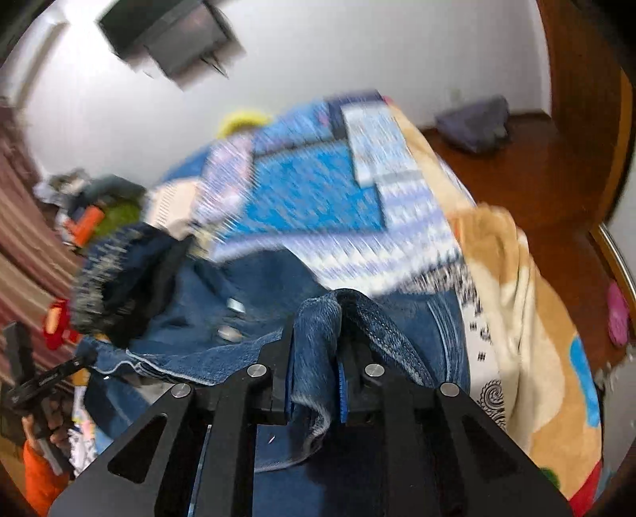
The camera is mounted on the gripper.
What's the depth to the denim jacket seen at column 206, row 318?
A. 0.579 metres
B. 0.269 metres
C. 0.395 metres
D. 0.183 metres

B. 0.269 metres

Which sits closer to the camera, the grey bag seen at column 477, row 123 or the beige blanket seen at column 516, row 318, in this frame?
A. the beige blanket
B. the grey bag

A. the beige blanket

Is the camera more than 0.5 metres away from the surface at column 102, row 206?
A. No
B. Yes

B. Yes

